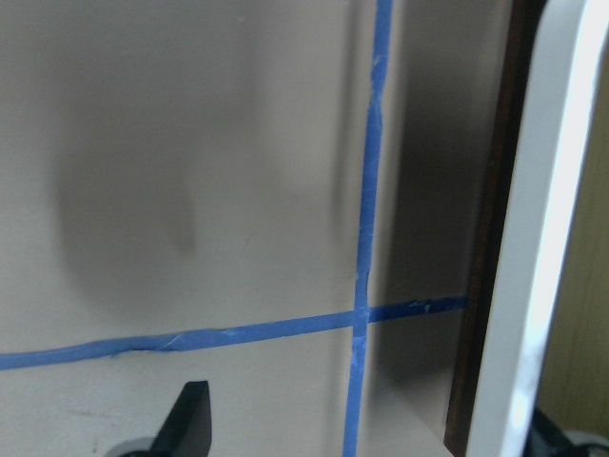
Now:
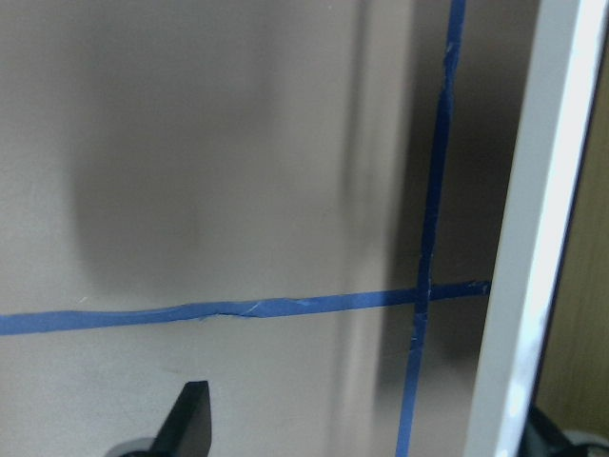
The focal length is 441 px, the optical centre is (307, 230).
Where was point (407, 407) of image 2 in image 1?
[350, 436]
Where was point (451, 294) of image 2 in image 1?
[392, 316]
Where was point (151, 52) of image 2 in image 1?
[39, 70]
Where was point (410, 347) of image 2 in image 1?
[350, 373]
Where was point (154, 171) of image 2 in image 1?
[49, 199]
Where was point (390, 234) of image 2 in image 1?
[322, 256]
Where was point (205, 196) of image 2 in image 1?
[110, 224]
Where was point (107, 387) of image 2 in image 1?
[7, 434]
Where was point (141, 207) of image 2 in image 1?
[36, 238]
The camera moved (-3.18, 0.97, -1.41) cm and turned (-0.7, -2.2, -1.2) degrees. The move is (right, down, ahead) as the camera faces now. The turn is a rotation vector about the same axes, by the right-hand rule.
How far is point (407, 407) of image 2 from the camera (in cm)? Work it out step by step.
Same point in image 1: (350, 436)
Lens distortion: small
Corrected for the turn = (350, 436) rotated by (0.7, 2.2, 1.2) degrees = (363, 431)
Shift in x = 363 - 407 = -44 px
Pixels from centre = 363 - 307 = 56 px
Depth = (focal length × move right - pixels from centre × move ahead) / shift = (441 × (-3.18) - 56 × (-1.41)) / (-44) = (-1402.38 - (-78.96)) / (-44) = -1323.42 / (-44) = 30.1 cm
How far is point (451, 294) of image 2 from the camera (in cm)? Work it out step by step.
Same point in image 1: (392, 316)
Lens distortion: small
Corrected for the turn = (392, 316) rotated by (0.7, 2.2, 1.2) degrees = (408, 313)
Shift in x = 408 - 451 = -43 px
Pixels from centre = 408 - 307 = 101 px
Depth = (focal length × move right - pixels from centre × move ahead) / shift = (441 × (-3.18) - 101 × (-1.41)) / (-43) = (-1402.38 - (-142.41)) / (-43) = -1259.97 / (-43) = 29.3 cm
